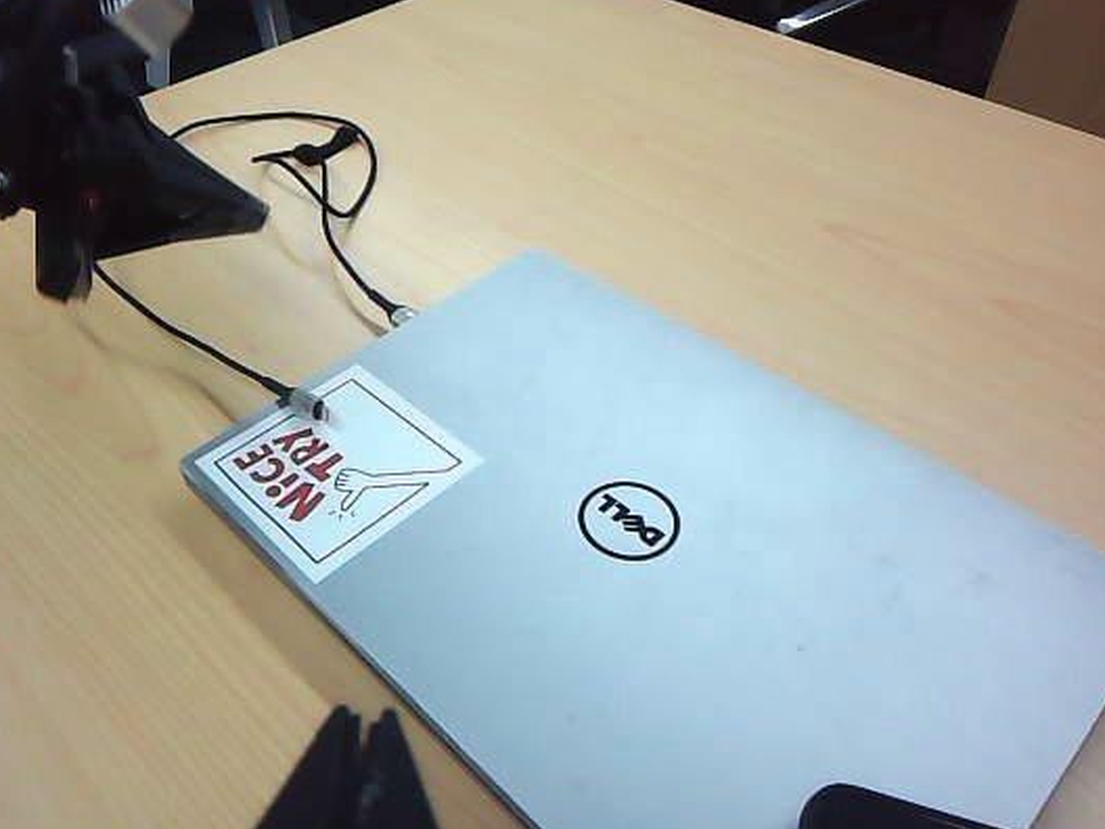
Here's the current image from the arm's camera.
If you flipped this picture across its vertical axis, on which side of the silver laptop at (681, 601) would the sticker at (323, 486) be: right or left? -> right
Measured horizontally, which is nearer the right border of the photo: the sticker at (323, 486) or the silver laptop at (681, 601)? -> the silver laptop
